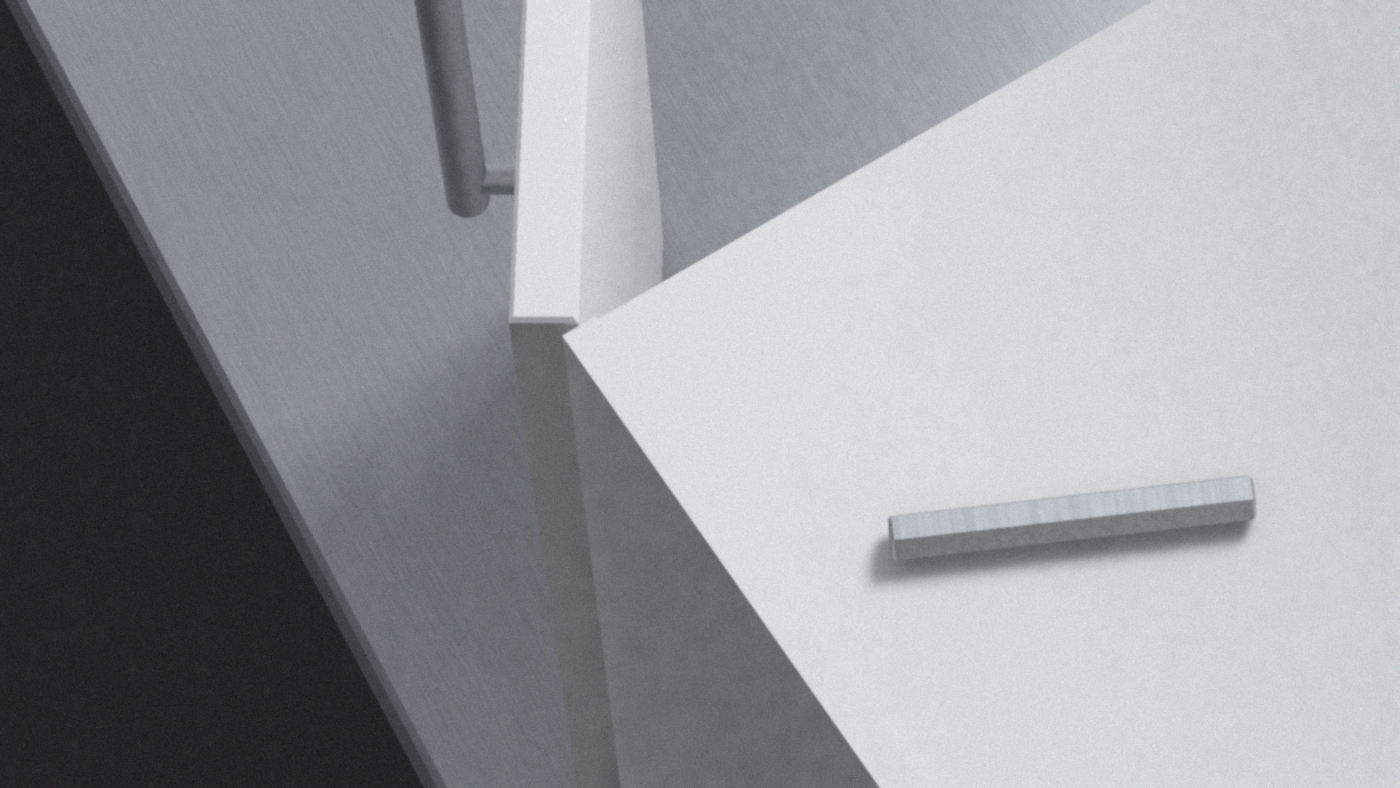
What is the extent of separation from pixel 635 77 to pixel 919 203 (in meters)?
0.206

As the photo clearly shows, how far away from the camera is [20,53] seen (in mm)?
2231

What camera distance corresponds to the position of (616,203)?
1.265 metres

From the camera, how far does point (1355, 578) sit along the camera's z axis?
1.104 m

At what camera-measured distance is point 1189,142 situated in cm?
114.9

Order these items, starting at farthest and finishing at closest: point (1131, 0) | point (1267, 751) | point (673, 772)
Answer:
point (1131, 0) > point (673, 772) > point (1267, 751)

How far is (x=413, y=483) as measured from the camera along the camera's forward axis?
1445 millimetres

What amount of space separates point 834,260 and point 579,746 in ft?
0.742

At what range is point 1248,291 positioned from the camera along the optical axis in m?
1.133

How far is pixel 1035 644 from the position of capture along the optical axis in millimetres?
1100

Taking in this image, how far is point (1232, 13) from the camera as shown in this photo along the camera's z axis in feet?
3.813

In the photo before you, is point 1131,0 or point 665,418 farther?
point 1131,0

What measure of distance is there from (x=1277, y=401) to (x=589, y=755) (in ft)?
0.879

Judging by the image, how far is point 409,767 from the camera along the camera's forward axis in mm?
2087

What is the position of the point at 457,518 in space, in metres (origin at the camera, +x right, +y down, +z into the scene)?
(-0.062, 0.032, 1.440)

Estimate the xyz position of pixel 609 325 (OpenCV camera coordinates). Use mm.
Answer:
(-18, -14, 1135)

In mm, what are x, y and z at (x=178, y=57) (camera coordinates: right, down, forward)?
(-138, -89, 1504)

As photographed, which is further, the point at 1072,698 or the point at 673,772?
the point at 673,772

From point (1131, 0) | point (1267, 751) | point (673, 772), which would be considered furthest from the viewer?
point (1131, 0)

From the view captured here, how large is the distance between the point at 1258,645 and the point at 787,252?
126 mm

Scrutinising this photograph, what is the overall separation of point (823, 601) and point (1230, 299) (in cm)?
10.5

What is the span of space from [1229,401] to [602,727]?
24.7 cm

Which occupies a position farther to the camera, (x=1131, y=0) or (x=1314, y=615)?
(x=1131, y=0)
